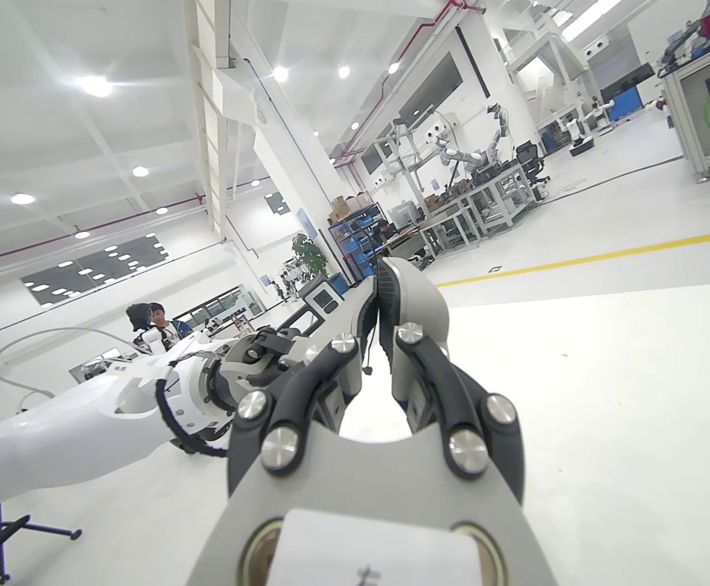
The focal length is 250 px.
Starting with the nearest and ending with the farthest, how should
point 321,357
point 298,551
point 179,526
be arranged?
point 298,551 < point 321,357 < point 179,526

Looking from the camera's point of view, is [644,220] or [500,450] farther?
[644,220]

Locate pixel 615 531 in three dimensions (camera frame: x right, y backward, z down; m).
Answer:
(0.199, -0.203, 0.214)

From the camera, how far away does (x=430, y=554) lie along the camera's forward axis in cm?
4.4

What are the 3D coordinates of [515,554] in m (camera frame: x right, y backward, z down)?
(0.025, -0.045, 0.051)

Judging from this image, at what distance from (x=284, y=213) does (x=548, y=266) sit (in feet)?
23.582

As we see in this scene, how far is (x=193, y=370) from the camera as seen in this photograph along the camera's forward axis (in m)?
0.227

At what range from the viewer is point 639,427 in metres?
0.259

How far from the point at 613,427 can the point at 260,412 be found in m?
0.378

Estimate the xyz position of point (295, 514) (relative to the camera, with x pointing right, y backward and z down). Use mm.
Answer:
(-16, -48, 46)

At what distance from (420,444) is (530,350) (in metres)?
0.461

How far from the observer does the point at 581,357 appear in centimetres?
36.9

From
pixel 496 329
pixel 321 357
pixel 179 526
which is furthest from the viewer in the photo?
pixel 179 526

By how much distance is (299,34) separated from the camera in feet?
14.750

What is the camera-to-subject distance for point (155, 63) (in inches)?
157.23

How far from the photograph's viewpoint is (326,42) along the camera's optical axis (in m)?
4.870

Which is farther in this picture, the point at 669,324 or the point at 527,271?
the point at 527,271

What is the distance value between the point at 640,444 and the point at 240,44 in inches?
249.56

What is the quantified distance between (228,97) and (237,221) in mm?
3722

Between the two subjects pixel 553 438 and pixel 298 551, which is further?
pixel 553 438

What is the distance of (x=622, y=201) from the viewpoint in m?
2.468

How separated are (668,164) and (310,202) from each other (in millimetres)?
4847

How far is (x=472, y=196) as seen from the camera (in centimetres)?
393.9
